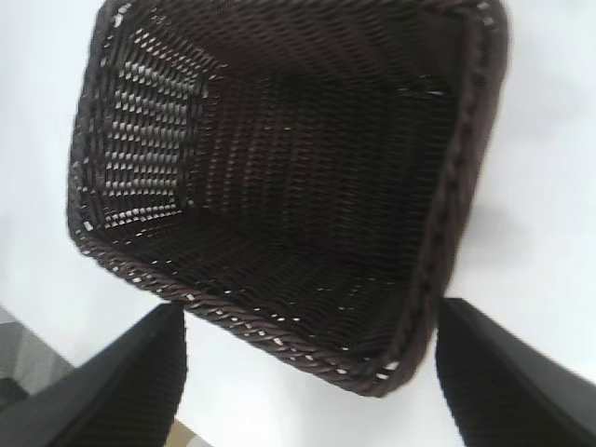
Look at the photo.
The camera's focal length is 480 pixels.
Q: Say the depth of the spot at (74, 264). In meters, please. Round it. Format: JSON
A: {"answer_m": 0.51}
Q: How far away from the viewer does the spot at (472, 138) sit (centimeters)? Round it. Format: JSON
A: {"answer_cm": 19}
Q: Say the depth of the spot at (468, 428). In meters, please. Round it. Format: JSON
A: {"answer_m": 0.10}
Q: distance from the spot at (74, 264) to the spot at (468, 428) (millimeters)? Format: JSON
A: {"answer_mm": 491}
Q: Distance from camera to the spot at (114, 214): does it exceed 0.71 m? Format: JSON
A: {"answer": false}
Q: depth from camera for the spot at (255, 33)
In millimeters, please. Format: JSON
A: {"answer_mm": 313}
